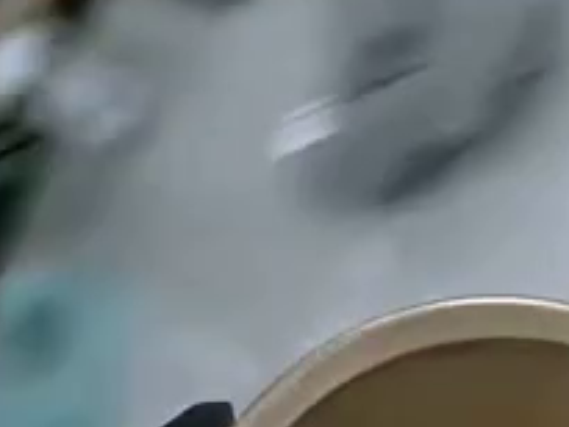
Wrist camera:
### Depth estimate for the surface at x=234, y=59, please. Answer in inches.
25 in.

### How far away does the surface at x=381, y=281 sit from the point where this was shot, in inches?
19 in.

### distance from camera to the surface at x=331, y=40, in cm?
57 cm.

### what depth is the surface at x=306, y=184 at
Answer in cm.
55 cm.

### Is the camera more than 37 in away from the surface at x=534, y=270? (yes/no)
No.

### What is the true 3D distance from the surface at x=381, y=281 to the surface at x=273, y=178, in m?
0.12 m.

